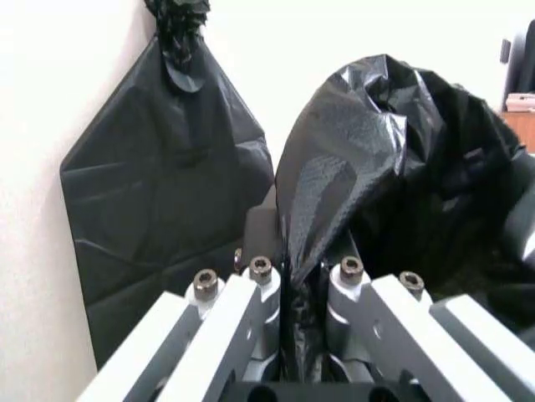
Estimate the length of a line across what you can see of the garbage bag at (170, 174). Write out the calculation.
Real size ≈ 29.9 cm
Edge pixels: (64, 195), (269, 156)
Apparent size = √((269 − 64)² + (195 − 156)²) = 209 px
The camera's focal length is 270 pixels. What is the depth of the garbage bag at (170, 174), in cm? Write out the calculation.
Distance from the camera = focal length × real size / apparent size = 270 × 29.9 / 209 = 38.6 cm
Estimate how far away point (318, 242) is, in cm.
9.9
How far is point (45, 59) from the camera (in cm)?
29.0
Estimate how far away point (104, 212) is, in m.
0.327
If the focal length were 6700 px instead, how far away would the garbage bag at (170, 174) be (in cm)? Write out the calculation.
Distance from the camera = focal length × real size / apparent size = 6700 × 29.9 / 209 = 958.5 cm
